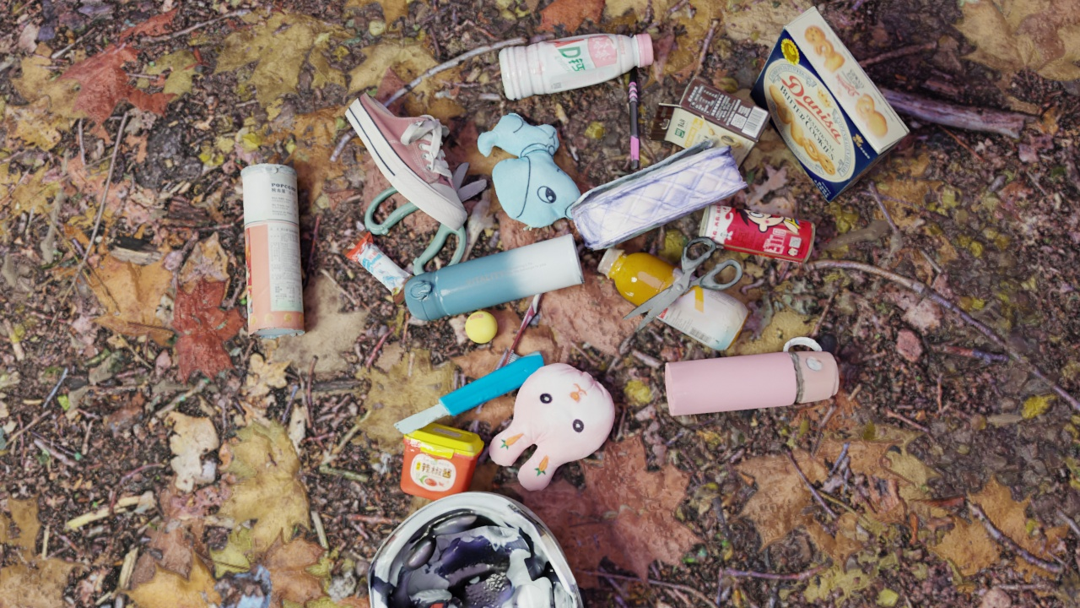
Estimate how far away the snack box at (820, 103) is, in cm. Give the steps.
Edges: (776, 39), (871, 165)
Real size: about 19.0 cm
Size in the image = sqrt((871 - 776)^2 + (165 - 39)^2) = 158 px
Focal length: about 770 px
Depth = focal length * real size / size in the image = 770 * 19.0 / 158 = 92.6 cm
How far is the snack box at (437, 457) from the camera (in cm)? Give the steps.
Edges: (403, 449), (483, 448)
Real size: about 9.7 cm
Size in the image = sqrt((483 - 403)^2 + (449 - 448)^2) = 80 px
Depth = focal length * real size / size in the image = 770 * 9.7 / 80 = 93.4 cm
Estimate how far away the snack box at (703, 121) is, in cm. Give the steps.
Edges: (659, 103), (761, 134)
Real size: about 13.3 cm
Size in the image = sqrt((761 - 659)^2 + (134 - 103)^2) = 107 px
Depth = focal length * real size / size in the image = 770 * 13.3 / 107 = 95.7 cm
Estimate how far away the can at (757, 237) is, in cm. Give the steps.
Edges: (700, 222), (813, 243)
Real size: about 14.4 cm
Size in the image = sqrt((813 - 700)^2 + (243 - 222)^2) = 115 px
Depth = focal length * real size / size in the image = 770 * 14.4 / 115 = 96.4 cm
